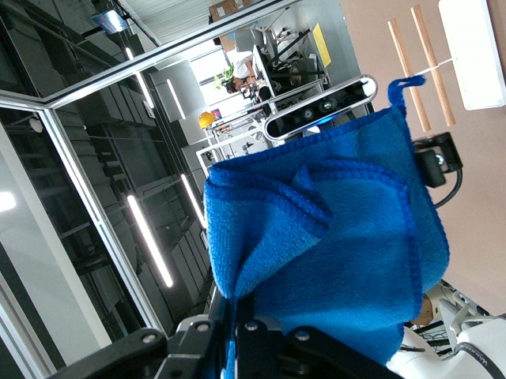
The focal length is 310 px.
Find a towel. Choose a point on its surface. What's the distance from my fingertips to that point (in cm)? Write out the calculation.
Where the fingertips would meet: pixel (234, 302), depth ≈ 16.4 cm
Towel: pixel (326, 229), depth ≈ 13.4 cm
Forward = object depth - fingertip depth = 13.4 - 16.4 = -3.0 cm
Right of the fingertips ≈ 4.2 cm
Down from the fingertips ≈ -4.3 cm
Straight-line distance = √(forward² + right² + down²) = √((-3.0)² + 4.2² + (-4.3)²) = 6.7 cm
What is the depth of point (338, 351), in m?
0.10
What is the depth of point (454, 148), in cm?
16.9
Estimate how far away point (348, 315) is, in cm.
14.7
